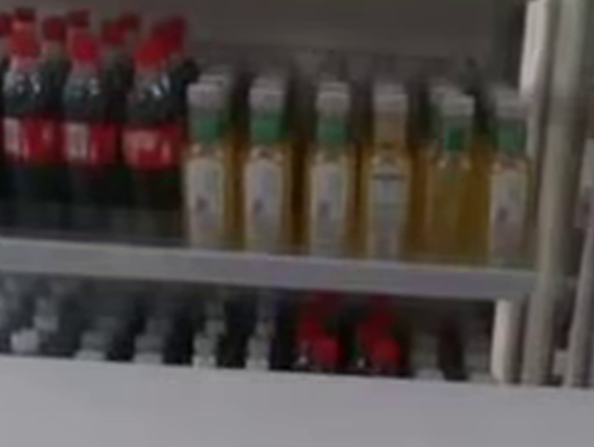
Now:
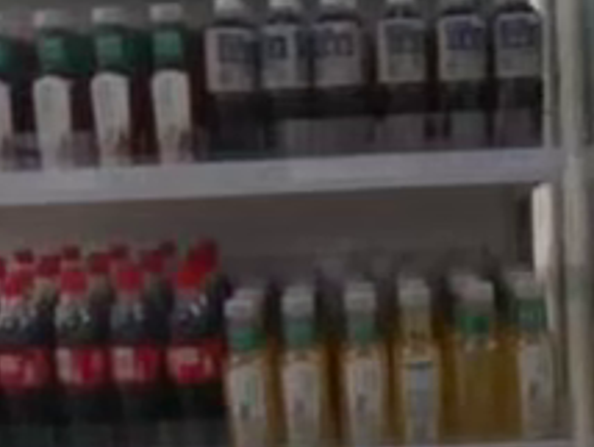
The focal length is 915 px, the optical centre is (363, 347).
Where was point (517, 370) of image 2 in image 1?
[488, 194]
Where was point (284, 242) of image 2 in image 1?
[257, 27]
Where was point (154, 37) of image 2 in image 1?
out of view
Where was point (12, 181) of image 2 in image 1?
out of view
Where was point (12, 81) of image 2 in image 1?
out of view
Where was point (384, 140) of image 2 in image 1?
out of view
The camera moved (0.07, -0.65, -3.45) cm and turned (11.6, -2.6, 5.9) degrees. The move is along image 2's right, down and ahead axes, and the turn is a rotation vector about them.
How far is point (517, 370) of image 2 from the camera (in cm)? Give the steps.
Match in image 1: (488, 194)
Lens distortion: small
Corrected for the turn = (488, 194) rotated by (-11.6, 2.6, -5.9) degrees = (522, 366)
Shift in x = 522 − 517 = 5 px, too small to triangulate
Estimated depth ≈ 115.0 cm
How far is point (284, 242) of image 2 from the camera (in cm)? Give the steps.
Match in image 1: (257, 27)
Lens distortion: small
Corrected for the turn = (257, 27) rotated by (-11.6, 2.6, -5.9) degrees = (281, 234)
Shift in y = 234 − 242 = -8 px, too small to triangulate
Estimated depth ≈ 144.1 cm
